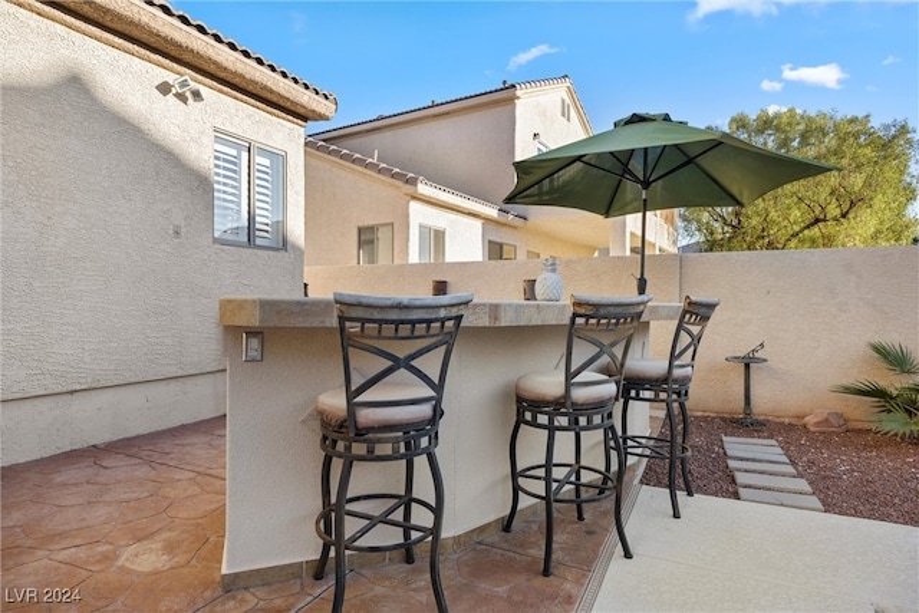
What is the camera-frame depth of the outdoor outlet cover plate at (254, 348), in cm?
209.8
